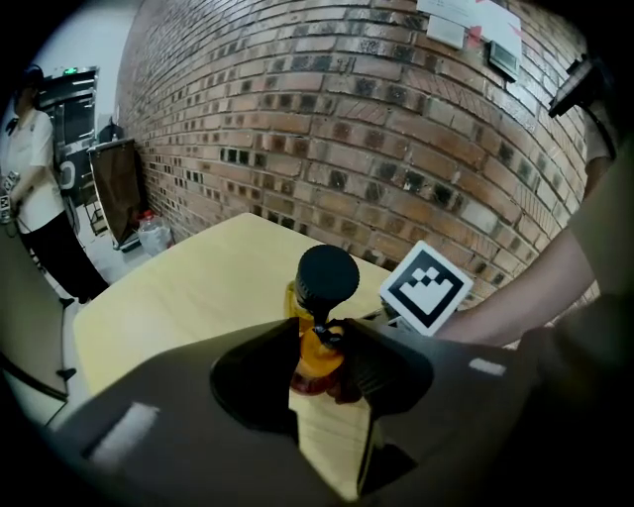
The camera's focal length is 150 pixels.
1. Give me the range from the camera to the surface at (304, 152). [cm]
36.5 centimeters
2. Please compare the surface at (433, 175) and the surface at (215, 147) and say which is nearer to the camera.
The surface at (433, 175)
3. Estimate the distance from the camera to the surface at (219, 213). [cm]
61.3 centimeters
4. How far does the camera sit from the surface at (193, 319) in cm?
19.8 centimeters
